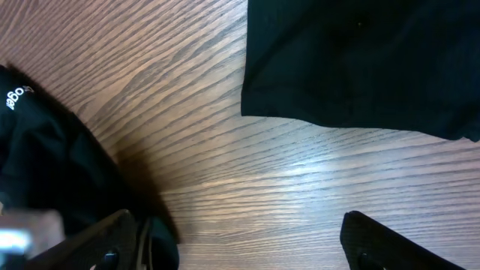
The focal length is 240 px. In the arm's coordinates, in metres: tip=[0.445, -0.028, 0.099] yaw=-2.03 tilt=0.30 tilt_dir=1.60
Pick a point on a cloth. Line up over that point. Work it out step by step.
Cloth: at (367, 63)
Spot straight below the gripper: (273, 115)
Offset right in the picture ≈ 0.052 m
Offset up in the picture ≈ 0.040 m
Picture right, in the arm's axes = (cos(yaw), sin(yaw)) = (cos(-2.03), sin(-2.03)) = (-0.443, -0.896)
Picture up, in the arm's axes = (-sin(yaw), cos(yaw)) = (0.896, -0.443)
Move = offset right × picture right + offset up × picture up = 0.052 × (-0.443, -0.896) + 0.040 × (0.896, -0.443) = (0.013, -0.064) m
Target = tip + move = (0.445, -0.028) + (0.013, -0.064) = (0.458, -0.092) m
Length of the move = √(0.013² + (-0.064)²) = 0.065 m
Lined up to begin with (within 0.02 m)? 0.065 ≥ 0.02, so no
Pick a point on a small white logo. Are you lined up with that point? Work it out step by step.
Small white logo: at (13, 94)
Spot straight below the gripper: (273, 115)
Offset right in the picture ≈ -0.239 m
Offset up in the picture ≈ -0.009 m (as if seen from straight overhead; perspective puts the point's pixel above the landing spot)
Picture right, in the arm's axes = (cos(yaw), sin(yaw)) = (cos(-2.03), sin(-2.03)) = (-0.443, -0.896)
Picture up, in the arm's axes = (-sin(yaw), cos(yaw)) = (0.896, -0.443)
Move = offset right × picture right + offset up × picture up = -0.239 × (-0.443, -0.896) + (-0.009) × (0.896, -0.443) = (0.098, 0.218) m
Target = tip + move = (0.445, -0.028) + (0.098, 0.218) = (0.543, 0.190) m
Length of the move = √(0.098² + 0.218²) = 0.239 m
Lined up (within 0.02 m)? 0.239 ≥ 0.02, so no
